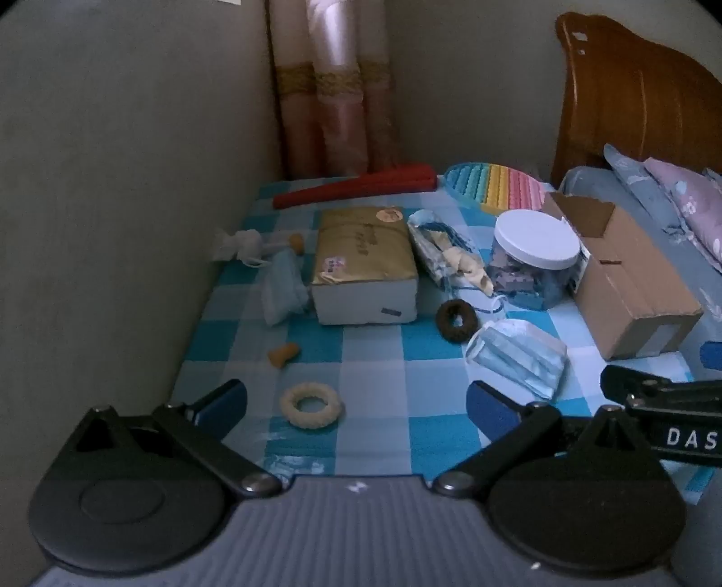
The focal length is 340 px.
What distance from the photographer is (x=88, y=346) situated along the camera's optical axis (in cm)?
17.9

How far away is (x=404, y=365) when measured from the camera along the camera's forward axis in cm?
28.7

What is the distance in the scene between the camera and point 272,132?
0.606 meters

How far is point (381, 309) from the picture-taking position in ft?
1.005

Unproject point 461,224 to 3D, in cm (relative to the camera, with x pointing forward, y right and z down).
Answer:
(45.0, 14.5, -10.9)

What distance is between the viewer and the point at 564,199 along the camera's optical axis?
373mm

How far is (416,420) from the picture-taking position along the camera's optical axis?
9.76 inches

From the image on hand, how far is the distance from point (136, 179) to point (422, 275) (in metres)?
0.308

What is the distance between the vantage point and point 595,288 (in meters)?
0.279

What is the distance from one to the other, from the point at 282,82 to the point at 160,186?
449mm

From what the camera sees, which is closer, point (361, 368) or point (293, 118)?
point (361, 368)

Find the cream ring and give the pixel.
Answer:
(310, 404)

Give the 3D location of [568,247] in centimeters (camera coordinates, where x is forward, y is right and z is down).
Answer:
(29.1, 21.2, -5.6)

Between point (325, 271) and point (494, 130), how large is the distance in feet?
3.662

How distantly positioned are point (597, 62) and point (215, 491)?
1390mm

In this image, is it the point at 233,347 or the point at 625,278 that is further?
the point at 625,278

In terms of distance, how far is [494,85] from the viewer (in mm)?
938

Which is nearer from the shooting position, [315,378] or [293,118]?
[315,378]
